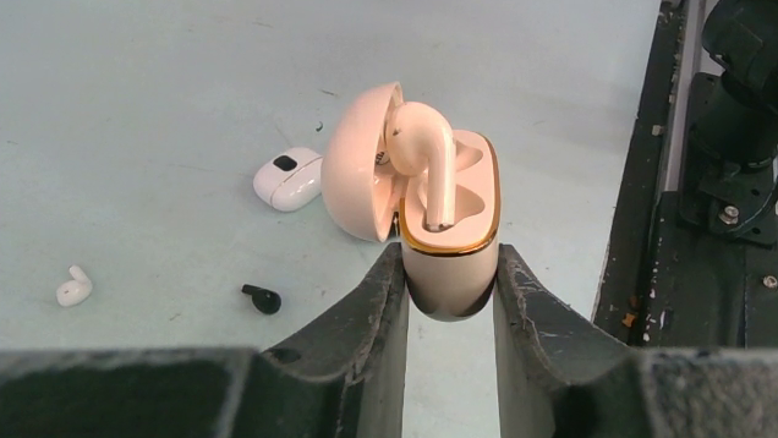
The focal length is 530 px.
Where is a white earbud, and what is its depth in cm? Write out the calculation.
Position in the image: (420, 133)
Opposite edges: (401, 104), (454, 211)
Size in pixels = √((454 − 401)² + (211 − 104)²) = 119 px
Physical size ≈ 2.8 cm
Depth = focal length × physical size / size in pixels = 530 × 2.8 / 119 = 12.5 cm
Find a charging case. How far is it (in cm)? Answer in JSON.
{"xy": [372, 195], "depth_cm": 10.7}
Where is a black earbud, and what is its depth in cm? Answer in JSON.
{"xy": [264, 299], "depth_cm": 32.3}
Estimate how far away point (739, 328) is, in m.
0.33
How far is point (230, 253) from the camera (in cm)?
35.6
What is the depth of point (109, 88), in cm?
46.4
